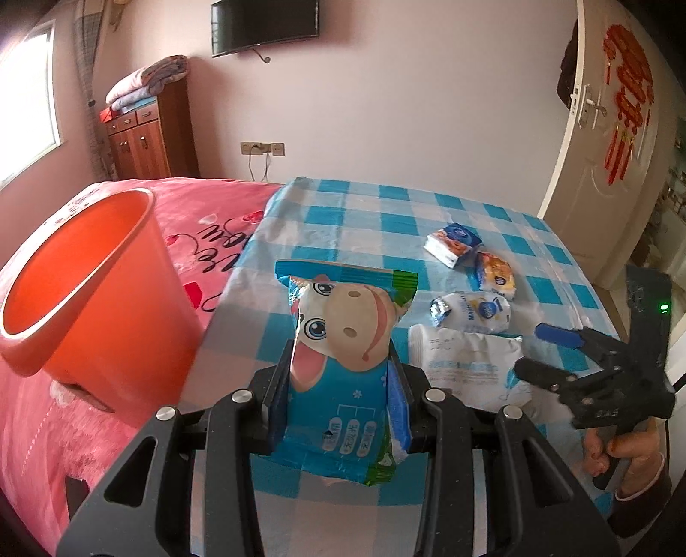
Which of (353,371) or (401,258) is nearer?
(353,371)

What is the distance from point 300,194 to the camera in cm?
43.8

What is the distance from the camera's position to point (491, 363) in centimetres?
20.2

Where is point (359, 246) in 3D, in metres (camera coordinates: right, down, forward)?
(0.027, -0.044, 0.342)

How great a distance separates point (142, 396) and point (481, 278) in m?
0.390

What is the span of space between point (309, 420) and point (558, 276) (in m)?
0.458

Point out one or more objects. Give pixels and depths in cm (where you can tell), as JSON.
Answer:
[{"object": "blue-and-white checked cloth", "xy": [364, 214], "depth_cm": 40.1}, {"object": "orange bin", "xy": [85, 291]}, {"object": "door", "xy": [600, 150]}, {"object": "cartoon cow", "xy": [343, 326], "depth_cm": 10.5}, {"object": "pink bedcover", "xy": [64, 429]}]

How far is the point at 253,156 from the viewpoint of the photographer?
1.598m

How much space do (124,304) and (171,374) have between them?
0.093 meters

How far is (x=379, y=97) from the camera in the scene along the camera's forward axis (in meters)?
1.153

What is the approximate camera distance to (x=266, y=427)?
0.220ft

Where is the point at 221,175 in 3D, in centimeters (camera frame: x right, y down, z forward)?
(-90.7, -81.0, 177.1)

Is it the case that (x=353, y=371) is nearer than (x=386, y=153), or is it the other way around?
(x=353, y=371)

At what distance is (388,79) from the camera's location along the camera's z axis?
1063 millimetres

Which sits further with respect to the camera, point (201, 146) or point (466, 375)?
point (201, 146)

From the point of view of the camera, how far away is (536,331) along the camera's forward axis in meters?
0.219

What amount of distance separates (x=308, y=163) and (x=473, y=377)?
5.307 ft

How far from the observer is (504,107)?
95.5 centimetres
